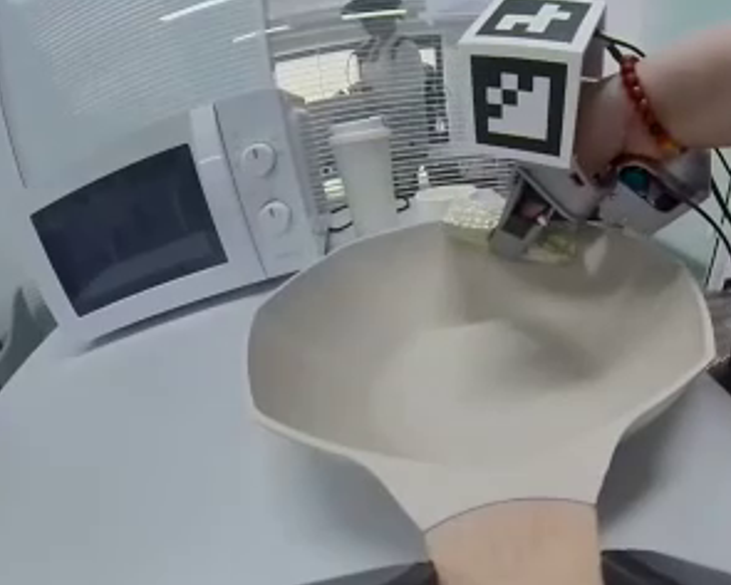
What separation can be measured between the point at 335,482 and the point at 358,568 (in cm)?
6.7

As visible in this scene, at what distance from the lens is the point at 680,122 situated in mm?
149

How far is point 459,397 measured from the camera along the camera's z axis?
273mm

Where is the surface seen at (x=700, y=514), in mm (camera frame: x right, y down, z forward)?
(180, 122, 126)

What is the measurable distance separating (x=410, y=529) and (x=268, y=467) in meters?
0.127

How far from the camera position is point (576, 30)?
0.508 feet

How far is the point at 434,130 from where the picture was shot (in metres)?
1.298

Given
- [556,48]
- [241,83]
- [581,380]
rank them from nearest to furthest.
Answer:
[556,48] → [581,380] → [241,83]

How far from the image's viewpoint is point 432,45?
1192 millimetres

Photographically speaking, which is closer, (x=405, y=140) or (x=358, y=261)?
(x=358, y=261)

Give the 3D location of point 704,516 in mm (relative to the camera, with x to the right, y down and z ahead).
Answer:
(181, 122, 123)

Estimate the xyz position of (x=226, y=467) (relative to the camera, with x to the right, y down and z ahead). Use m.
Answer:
(-0.117, 0.130, 0.287)

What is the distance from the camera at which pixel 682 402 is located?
0.193 metres

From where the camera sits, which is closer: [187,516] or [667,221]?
[667,221]

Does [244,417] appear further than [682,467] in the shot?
Yes

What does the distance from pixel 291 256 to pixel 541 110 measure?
43.6cm

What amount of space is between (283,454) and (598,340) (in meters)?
0.271

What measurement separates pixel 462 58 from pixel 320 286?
20.7 cm

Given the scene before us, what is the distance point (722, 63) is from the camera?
122 mm

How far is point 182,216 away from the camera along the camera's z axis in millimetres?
533

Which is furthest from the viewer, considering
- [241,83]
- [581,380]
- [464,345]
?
[241,83]

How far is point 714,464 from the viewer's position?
0.476 ft

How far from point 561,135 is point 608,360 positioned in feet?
0.595
